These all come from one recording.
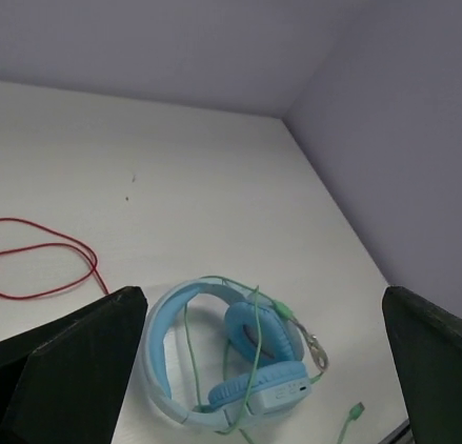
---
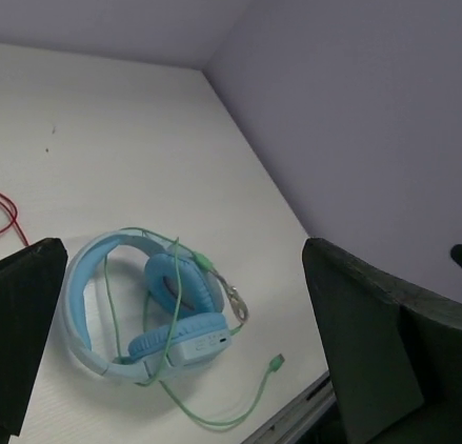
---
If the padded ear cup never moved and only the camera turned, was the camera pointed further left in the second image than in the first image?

no

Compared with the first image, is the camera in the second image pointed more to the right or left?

right

